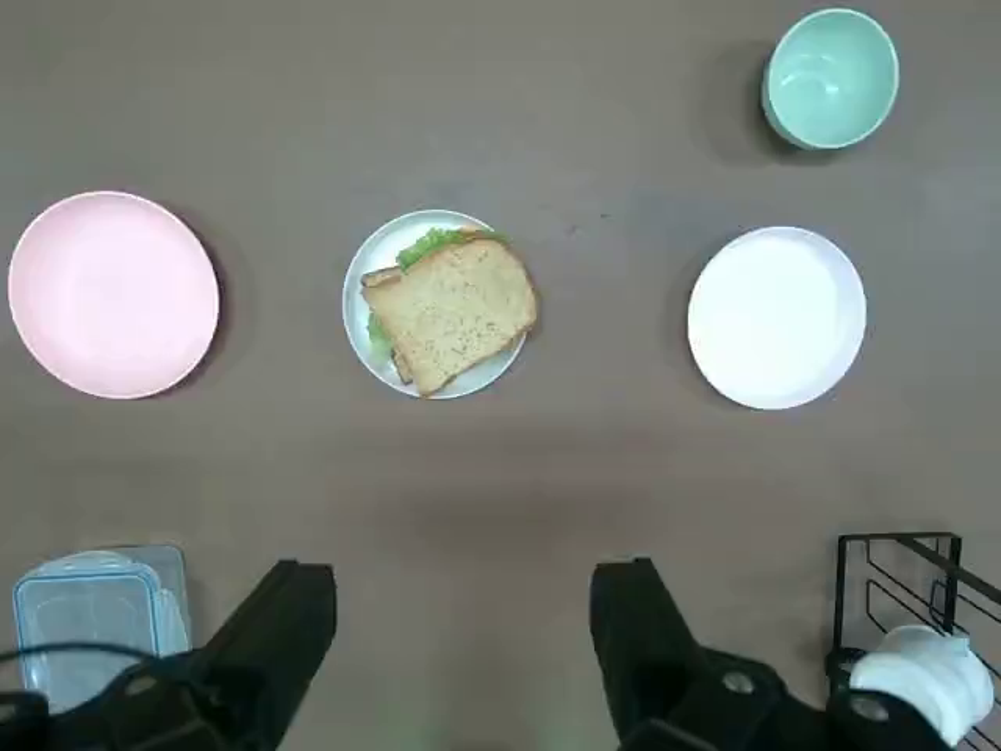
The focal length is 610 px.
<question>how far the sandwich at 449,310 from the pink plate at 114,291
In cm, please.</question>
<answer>34.3cm.</answer>
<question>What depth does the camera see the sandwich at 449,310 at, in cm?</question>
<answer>55.1cm.</answer>
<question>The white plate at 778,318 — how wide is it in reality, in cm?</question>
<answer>18.4cm.</answer>
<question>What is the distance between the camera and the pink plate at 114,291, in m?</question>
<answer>0.598m.</answer>
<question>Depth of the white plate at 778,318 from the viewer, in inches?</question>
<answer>24.4in.</answer>
